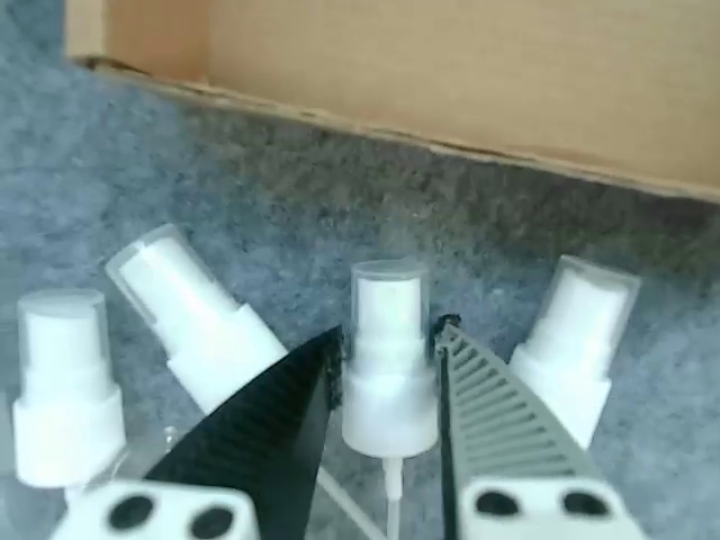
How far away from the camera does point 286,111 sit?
78mm

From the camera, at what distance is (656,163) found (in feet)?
0.385

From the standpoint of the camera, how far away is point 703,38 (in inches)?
4.43

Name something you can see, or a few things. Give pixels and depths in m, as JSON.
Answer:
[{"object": "cardboard box", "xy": [450, 80], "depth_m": 0.113}]

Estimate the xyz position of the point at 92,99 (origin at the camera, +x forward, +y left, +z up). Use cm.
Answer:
(11.5, 6.0, 3.8)

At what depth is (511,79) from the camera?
0.114 metres

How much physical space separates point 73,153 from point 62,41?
2.4cm

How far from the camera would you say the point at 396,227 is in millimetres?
122

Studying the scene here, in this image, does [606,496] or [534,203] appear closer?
[606,496]

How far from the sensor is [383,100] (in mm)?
114

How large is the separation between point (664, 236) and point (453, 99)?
6.1cm

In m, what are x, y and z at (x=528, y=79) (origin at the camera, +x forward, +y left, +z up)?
(0.114, -0.038, 0.042)

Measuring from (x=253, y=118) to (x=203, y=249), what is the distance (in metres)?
0.033

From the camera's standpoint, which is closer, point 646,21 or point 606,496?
point 606,496

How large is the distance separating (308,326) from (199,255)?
0.032 metres

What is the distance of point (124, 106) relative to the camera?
0.378ft

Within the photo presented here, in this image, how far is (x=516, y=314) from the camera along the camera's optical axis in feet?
0.414
